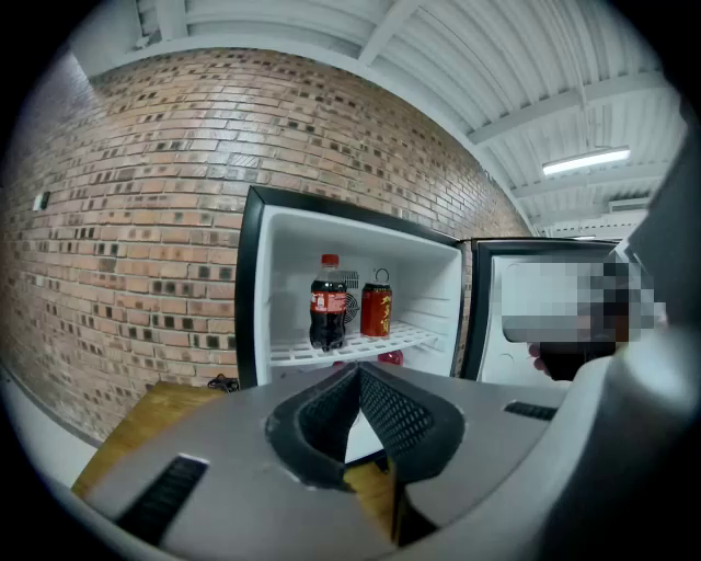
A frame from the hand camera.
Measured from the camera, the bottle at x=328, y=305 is 25 cm away.
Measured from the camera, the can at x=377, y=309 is 33 cm away.
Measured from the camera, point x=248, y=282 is 16 cm away.
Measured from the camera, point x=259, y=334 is 16 cm away.
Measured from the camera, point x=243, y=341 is 16 cm away.
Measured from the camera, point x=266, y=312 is 18 cm away.
